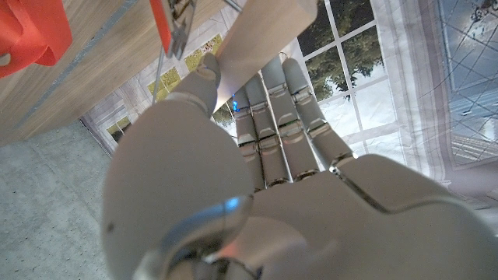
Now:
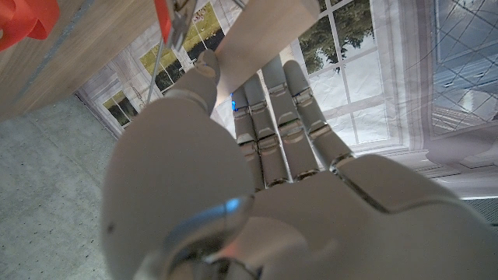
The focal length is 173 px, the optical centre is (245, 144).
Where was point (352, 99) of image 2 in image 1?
[365, 126]
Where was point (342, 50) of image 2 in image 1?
[352, 78]
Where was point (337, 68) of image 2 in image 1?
[347, 96]
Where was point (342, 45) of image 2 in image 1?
[352, 74]
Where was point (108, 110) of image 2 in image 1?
[111, 136]
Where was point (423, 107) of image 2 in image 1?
[441, 136]
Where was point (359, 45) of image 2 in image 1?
[369, 74]
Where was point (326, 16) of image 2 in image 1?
[334, 47]
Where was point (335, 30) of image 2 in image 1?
[344, 60]
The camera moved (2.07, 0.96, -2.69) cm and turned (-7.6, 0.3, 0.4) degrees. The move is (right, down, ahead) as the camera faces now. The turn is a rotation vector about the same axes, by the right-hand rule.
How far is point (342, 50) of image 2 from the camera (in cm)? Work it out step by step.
Match in image 1: (352, 78)
Lens distortion: small, but non-square pixels can throw off triangulation
Estimated depth: about 46.0 cm
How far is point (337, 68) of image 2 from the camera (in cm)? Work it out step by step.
Match in image 1: (347, 96)
Lens distortion: small, but non-square pixels can throw off triangulation
Estimated depth: about 48.3 cm
